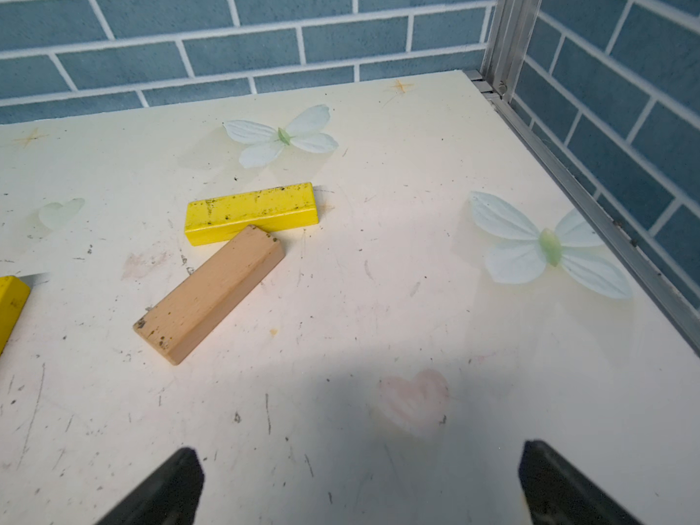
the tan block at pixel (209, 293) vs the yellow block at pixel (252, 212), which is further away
the yellow block

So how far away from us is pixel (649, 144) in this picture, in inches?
10.0 in

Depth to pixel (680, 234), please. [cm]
24.0 cm

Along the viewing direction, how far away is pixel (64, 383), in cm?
17.7 cm

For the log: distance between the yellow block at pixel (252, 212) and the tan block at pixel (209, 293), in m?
0.066 m

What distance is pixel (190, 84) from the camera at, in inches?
14.8 in

